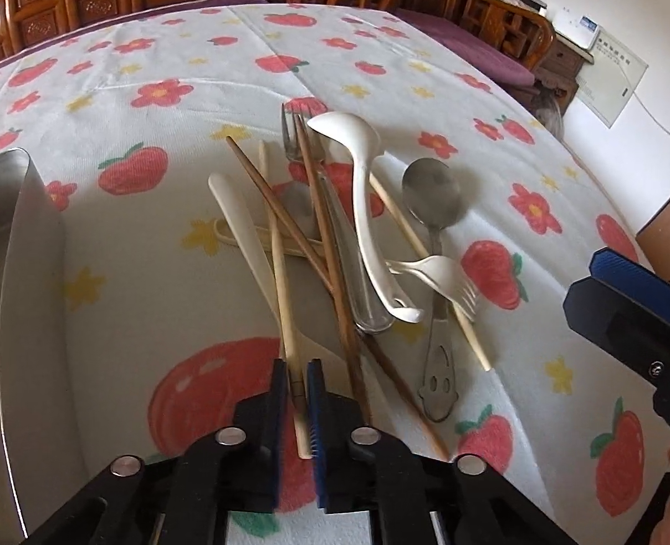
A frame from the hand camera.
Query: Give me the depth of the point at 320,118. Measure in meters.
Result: 0.21 m
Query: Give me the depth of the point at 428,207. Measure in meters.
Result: 0.20 m
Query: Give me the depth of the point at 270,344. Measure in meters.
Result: 0.15 m
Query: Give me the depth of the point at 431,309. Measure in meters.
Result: 0.17 m
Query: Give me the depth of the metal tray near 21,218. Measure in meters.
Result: 0.10 m
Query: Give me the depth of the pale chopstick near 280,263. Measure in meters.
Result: 0.15 m
